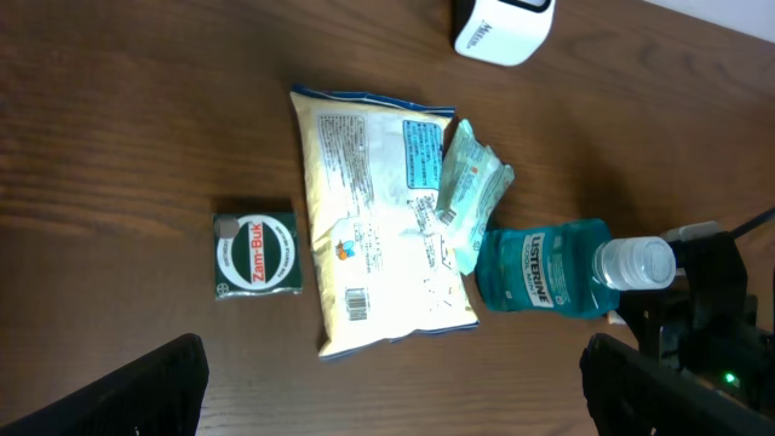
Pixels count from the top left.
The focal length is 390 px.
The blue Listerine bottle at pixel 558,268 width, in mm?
69 mm

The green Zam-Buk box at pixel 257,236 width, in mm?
58 mm

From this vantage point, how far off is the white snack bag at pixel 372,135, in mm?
295 mm

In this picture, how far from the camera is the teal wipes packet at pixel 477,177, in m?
0.361 m

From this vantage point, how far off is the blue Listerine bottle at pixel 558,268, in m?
0.289 m

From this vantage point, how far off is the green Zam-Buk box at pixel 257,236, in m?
0.293 m

